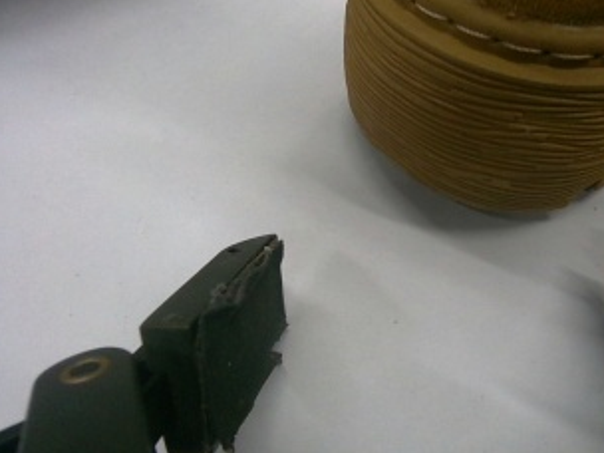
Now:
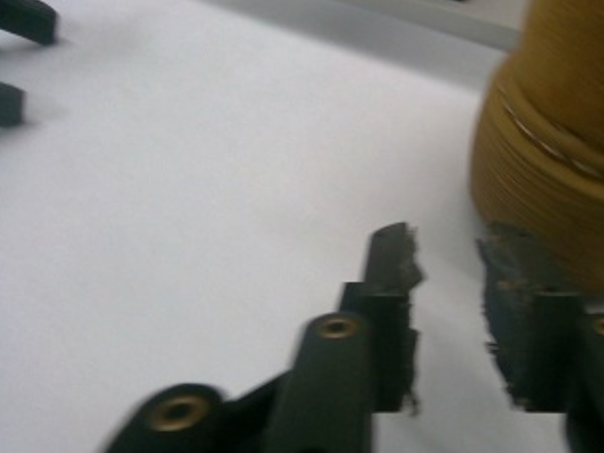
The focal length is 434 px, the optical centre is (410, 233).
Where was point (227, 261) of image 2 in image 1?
[38, 200]
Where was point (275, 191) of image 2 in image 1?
[108, 112]
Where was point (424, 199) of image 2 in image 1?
[301, 115]
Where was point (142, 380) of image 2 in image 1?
out of view
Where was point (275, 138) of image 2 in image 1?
[109, 46]
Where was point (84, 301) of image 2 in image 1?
out of view
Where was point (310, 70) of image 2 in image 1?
out of view
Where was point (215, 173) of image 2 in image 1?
[23, 91]
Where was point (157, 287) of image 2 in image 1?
out of view
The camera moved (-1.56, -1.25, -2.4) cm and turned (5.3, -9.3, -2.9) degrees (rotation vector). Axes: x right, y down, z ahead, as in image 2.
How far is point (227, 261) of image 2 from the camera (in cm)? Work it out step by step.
In image 1: (38, 200)
Lens distortion: small
Without the rotation = (38, 200) rotated by (-5.3, 9.3, 2.9) degrees = (148, 227)
Disparity in x = 148 − 227 = -79 px
Pixels from centre = 148 − 410 = -262 px
Depth = (focal length × move right − pixels from centre × move ahead) / disparity = (434 × (-1.56) − (-262) × (-2.4)) / (-79) = (-677.04 − 628.8) / (-79) = -1305.84 / (-79) = 16.5 cm
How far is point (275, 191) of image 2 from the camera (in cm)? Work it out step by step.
In image 1: (108, 112)
Lens distortion: small
Without the rotation = (108, 112) rotated by (-5.3, 9.3, 2.9) degrees = (212, 151)
Disparity in x = 212 − 275 = -63 px
Pixels from centre = 212 − 410 = -198 px
Depth = (focal length × move right − pixels from centre × move ahead) / disparity = (434 × (-1.56) − (-198) × (-2.4)) / (-63) = (-677.04 − 475.2) / (-63) = -1152.24 / (-63) = 18.3 cm
